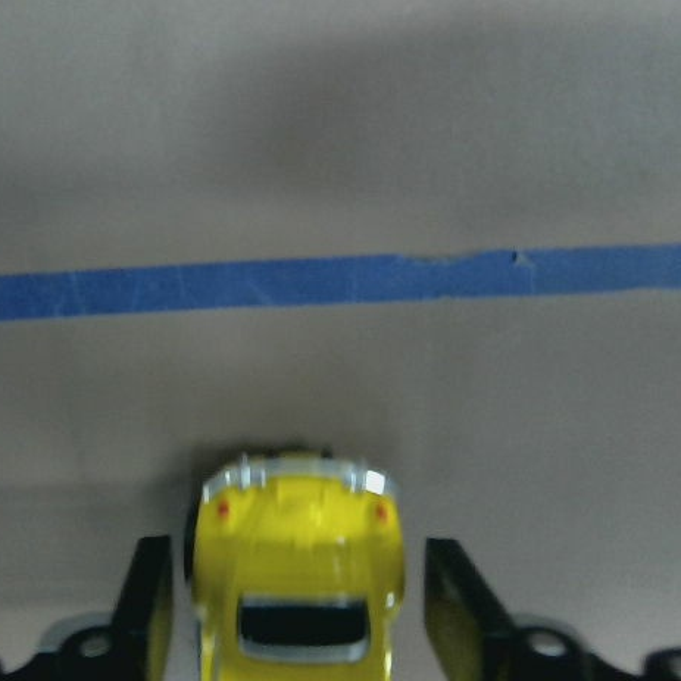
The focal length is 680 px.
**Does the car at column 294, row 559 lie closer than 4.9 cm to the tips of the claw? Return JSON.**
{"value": true}

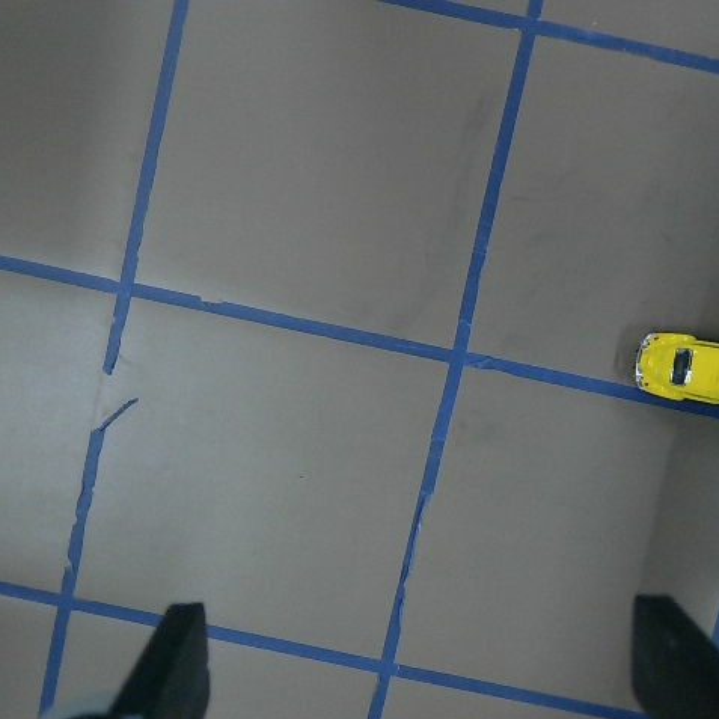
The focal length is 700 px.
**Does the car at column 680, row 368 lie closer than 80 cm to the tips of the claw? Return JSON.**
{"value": true}

